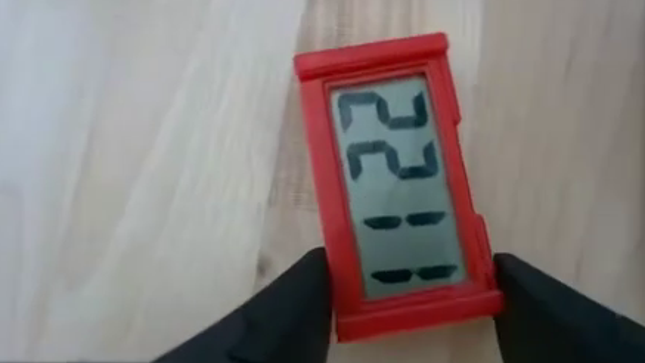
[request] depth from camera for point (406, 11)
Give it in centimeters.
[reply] 11.5 cm
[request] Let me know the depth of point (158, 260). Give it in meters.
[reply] 0.109 m
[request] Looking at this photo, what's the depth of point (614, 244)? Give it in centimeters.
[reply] 10.0 cm
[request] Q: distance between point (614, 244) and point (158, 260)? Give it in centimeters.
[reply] 10.1 cm
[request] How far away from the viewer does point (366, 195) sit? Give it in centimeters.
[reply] 9.6 cm
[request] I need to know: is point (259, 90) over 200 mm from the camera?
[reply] no
